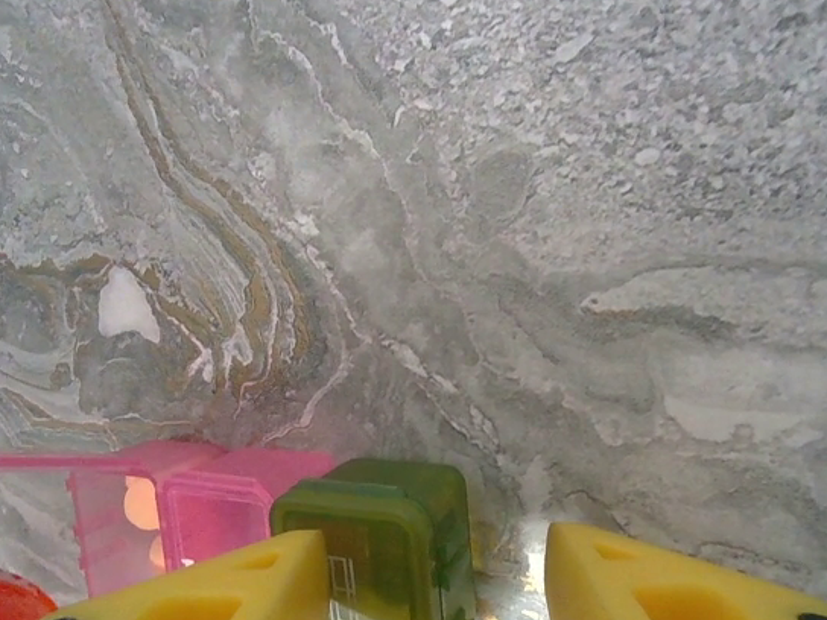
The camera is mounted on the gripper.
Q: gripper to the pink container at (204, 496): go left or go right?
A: left
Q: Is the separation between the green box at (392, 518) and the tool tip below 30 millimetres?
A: yes
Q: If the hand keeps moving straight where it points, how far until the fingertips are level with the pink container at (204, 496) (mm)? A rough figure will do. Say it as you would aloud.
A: seventeen millimetres
